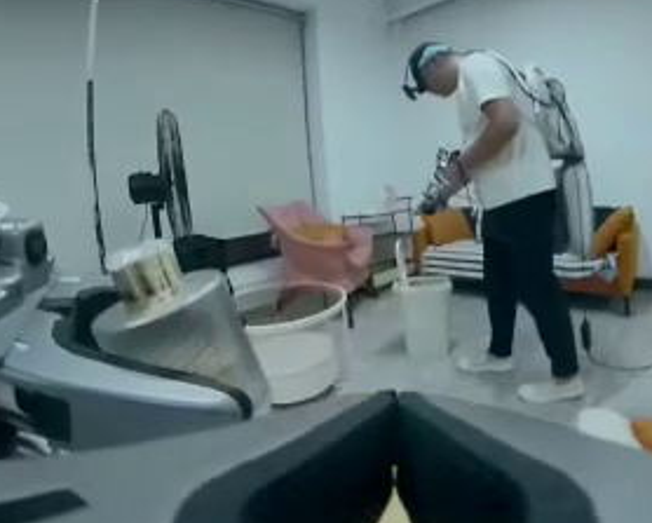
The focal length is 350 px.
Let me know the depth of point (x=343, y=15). 2.916 m
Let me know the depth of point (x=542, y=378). 1.464 m
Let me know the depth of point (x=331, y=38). 2.905 m
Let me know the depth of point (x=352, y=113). 3.186 m
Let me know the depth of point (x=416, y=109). 3.385 m
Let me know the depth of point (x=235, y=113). 2.769 m
